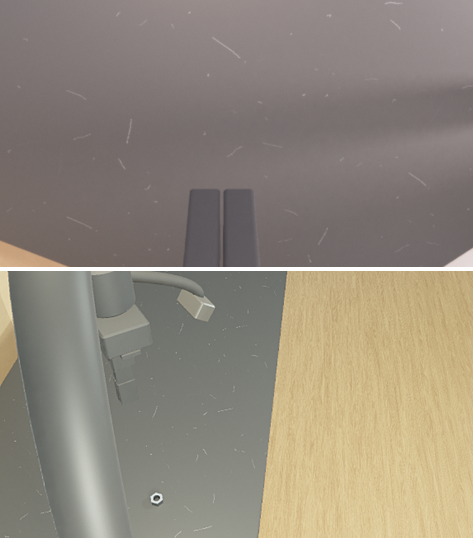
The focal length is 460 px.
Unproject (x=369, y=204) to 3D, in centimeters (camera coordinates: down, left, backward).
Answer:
(8.0, -15.1, -52.7)

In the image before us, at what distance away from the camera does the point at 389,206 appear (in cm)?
53.2

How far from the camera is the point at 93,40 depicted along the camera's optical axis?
0.38 meters

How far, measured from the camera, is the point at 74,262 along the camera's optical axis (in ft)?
1.81

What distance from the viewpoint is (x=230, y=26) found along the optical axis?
1.267 ft

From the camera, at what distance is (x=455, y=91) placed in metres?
0.44

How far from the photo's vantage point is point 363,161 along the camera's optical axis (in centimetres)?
48.8

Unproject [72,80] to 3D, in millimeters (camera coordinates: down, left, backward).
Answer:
(-47, 146, -406)

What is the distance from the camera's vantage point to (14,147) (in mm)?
445

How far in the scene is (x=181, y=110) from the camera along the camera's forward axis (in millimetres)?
433

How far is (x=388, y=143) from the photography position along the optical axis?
0.48 m

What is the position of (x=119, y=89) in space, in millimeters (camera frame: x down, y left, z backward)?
(-40, 106, -414)
